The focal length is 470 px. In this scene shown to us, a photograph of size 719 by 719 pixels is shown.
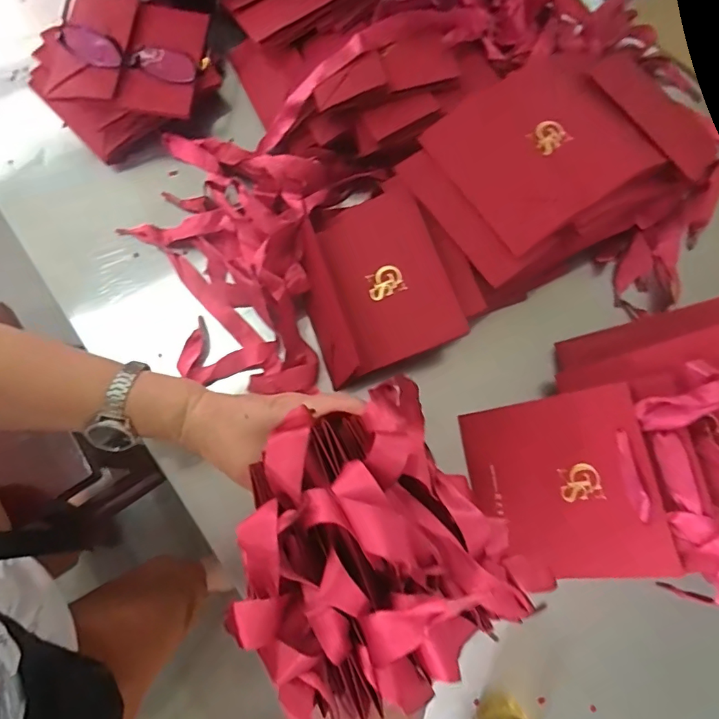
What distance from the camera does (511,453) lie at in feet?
1.31

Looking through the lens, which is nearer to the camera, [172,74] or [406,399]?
[406,399]

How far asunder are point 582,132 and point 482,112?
0.291 feet

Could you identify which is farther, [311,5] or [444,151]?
[311,5]

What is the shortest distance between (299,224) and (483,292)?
174 millimetres

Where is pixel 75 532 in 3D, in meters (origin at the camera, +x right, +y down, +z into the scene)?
(-0.569, 0.346, 0.935)

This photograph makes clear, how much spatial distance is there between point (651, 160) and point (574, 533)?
32.6 cm

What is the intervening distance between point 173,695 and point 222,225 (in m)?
1.07

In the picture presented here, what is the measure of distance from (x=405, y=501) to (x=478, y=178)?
0.934 feet

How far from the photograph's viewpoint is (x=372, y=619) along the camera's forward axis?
221 millimetres

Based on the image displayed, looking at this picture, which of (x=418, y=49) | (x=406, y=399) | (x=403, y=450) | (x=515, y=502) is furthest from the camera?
(x=418, y=49)

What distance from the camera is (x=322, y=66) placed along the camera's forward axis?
0.47 metres

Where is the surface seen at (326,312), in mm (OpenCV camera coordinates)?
(-30, -42, 422)

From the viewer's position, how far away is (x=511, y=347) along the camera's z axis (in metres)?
0.51

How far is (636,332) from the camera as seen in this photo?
1.325 feet

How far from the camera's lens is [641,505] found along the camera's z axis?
0.34m

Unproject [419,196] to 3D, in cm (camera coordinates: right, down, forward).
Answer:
(5.3, -14.5, 41.5)

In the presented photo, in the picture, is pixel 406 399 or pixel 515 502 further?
pixel 515 502

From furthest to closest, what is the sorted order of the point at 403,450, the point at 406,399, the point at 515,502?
1. the point at 515,502
2. the point at 406,399
3. the point at 403,450

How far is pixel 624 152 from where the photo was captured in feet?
1.33

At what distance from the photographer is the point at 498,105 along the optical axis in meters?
0.41

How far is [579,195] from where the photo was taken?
1.274 ft

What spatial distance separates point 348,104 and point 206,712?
1213 millimetres
